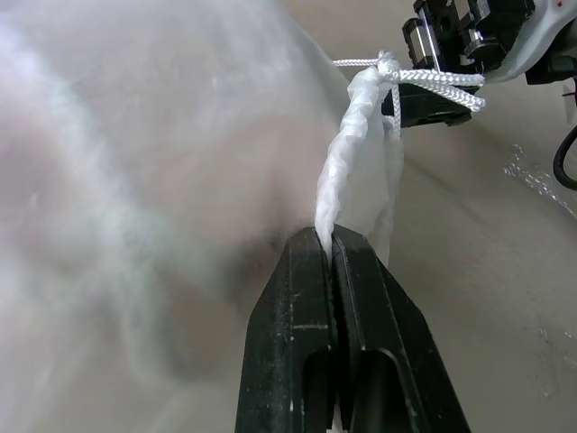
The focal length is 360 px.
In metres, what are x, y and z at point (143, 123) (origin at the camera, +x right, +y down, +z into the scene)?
(-0.036, -0.024, 0.088)

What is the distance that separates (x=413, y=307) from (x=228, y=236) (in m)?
0.047

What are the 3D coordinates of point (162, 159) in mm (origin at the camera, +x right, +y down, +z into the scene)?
(-31, -14, 87)

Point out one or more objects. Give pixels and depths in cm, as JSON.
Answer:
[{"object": "neck fabric", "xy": [347, 134], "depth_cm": 9.7}]

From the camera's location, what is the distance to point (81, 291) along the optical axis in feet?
0.236

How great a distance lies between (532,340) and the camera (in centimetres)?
17.3

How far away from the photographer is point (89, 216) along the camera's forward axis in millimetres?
77

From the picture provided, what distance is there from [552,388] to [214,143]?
7.34 inches

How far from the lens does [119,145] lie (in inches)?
3.28

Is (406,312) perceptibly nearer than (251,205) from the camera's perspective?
Yes

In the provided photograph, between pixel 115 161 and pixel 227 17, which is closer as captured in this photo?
pixel 115 161

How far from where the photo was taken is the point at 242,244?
92 millimetres

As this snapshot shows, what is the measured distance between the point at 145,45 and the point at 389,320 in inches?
3.68

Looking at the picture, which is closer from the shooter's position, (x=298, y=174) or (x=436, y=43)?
(x=298, y=174)

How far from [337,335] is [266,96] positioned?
2.94 inches

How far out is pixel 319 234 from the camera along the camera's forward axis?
8.3 cm

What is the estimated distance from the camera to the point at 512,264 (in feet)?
0.640

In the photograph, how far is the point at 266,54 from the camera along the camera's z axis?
0.116 meters
